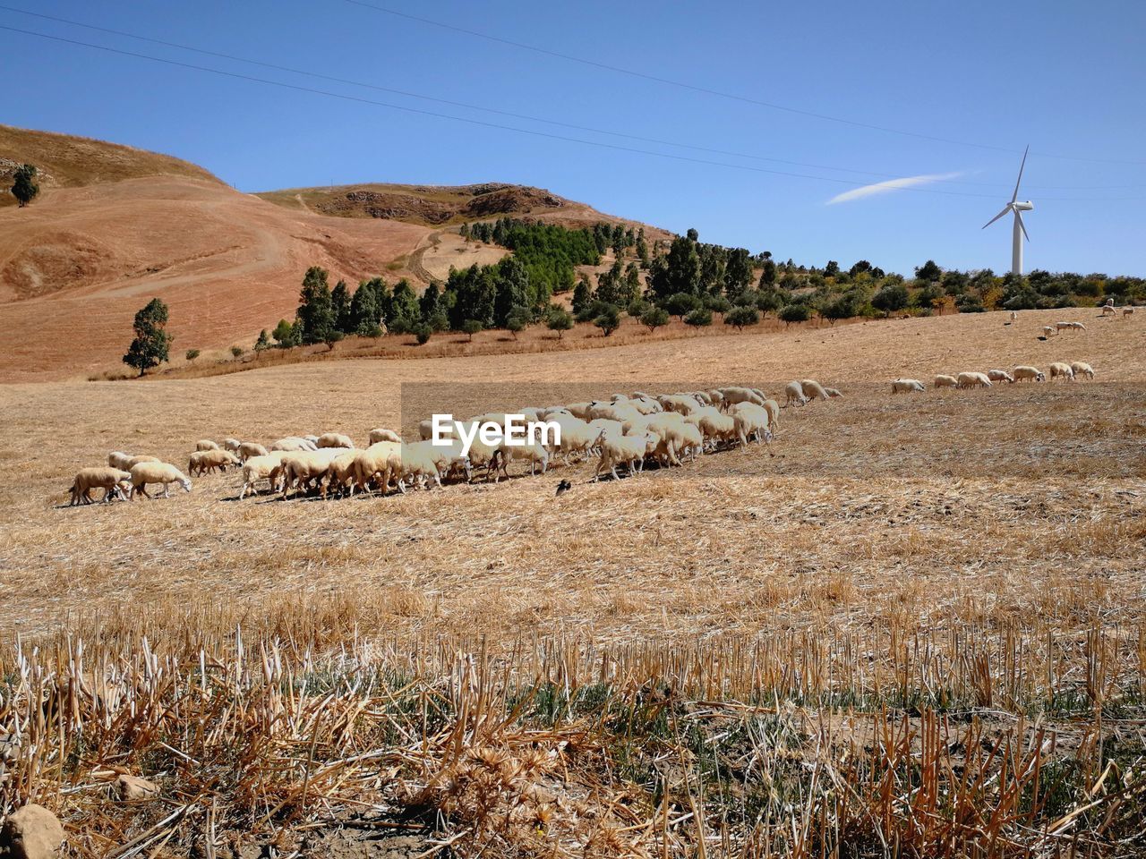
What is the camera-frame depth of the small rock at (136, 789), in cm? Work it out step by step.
Edge pixels: (115, 783), (157, 790)
Real span across the line of sight ≈ 21.1 cm
Apparent span = √((157 − 115)² + (790 − 783)²) = 43 px
Focal length ≈ 750 px
Depth = focal length × real span ÷ apparent span = 750 × 21.1 ÷ 43 = 368.0 cm
